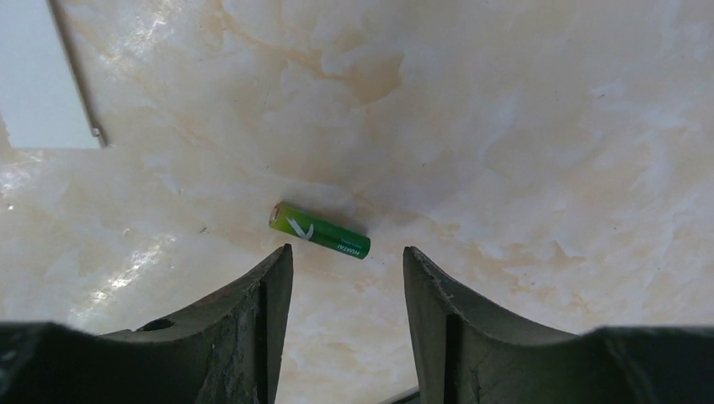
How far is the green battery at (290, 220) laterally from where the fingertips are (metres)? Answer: left by 0.023 m
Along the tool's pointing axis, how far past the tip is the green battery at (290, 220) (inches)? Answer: 0.4 in
